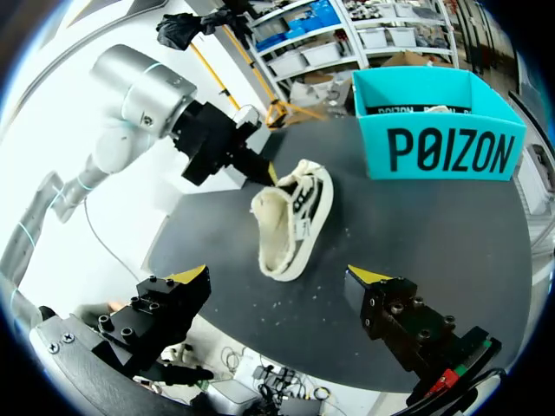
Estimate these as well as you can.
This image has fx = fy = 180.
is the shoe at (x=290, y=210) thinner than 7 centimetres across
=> no
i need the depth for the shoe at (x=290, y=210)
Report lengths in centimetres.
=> 29.1
